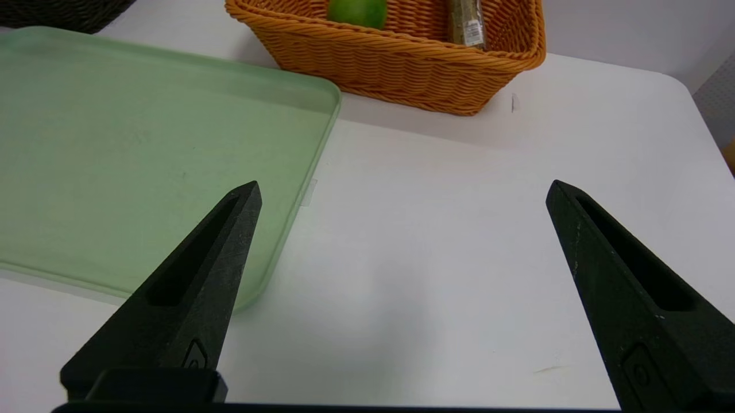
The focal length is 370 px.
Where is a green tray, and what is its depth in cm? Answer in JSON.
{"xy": [114, 144], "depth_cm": 33.7}
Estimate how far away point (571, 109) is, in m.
0.429
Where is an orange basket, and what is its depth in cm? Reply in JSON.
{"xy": [402, 69], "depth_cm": 35.4}
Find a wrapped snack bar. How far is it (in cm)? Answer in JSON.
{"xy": [465, 20], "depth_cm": 39.6}
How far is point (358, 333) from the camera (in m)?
0.250
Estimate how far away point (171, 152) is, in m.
0.336
